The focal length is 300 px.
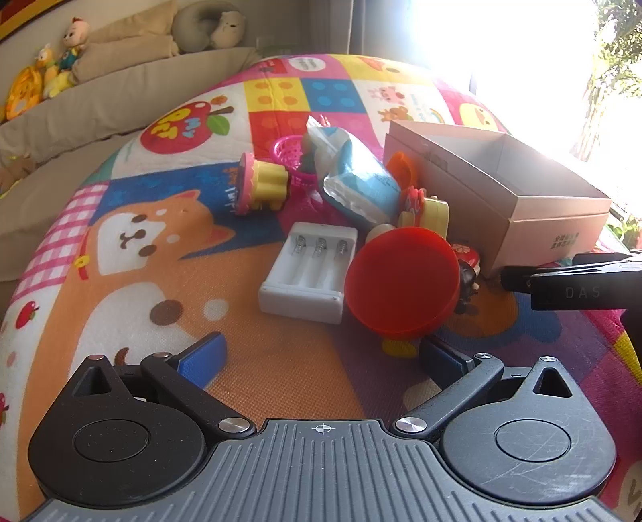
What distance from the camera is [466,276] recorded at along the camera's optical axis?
0.162 m

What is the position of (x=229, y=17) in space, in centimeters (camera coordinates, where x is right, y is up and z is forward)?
(-38.1, 102.5, 88.2)

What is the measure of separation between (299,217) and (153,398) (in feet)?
0.668

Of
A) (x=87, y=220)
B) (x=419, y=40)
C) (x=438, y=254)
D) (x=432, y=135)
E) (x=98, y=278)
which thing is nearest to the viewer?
(x=438, y=254)

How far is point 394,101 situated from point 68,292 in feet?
1.853

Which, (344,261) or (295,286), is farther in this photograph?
(344,261)

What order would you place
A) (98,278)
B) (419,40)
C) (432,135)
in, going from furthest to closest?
(419,40) > (432,135) > (98,278)

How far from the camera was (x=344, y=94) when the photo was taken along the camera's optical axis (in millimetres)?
464

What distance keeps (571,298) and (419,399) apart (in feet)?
0.351

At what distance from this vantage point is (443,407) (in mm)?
67

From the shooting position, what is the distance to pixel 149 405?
0.061 meters

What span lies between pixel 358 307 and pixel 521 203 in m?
0.130

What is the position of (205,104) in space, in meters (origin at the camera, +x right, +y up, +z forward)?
(-0.181, 0.250, 0.397)

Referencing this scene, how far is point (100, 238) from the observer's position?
23.1 cm

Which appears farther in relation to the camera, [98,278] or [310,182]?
[310,182]

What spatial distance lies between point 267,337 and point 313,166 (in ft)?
0.579

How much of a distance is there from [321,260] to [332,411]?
0.100m

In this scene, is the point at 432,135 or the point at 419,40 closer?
the point at 432,135

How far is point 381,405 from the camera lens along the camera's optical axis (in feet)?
0.427

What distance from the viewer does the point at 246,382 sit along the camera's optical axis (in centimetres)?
13.9

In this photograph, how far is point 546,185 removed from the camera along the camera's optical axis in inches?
11.61

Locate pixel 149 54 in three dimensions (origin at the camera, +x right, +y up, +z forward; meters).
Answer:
(-0.666, 0.816, 0.803)

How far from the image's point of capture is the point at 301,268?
7.59 inches
